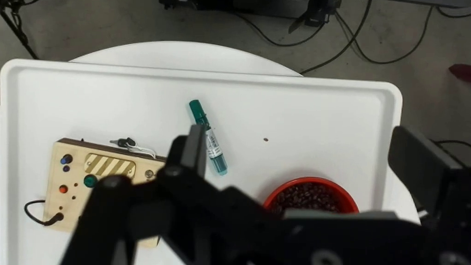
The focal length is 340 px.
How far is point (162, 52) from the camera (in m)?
0.59
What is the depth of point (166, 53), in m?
0.59
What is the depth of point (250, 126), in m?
0.58
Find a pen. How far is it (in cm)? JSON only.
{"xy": [214, 159], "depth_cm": 58.0}
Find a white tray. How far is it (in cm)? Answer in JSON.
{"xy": [325, 120], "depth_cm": 57.7}
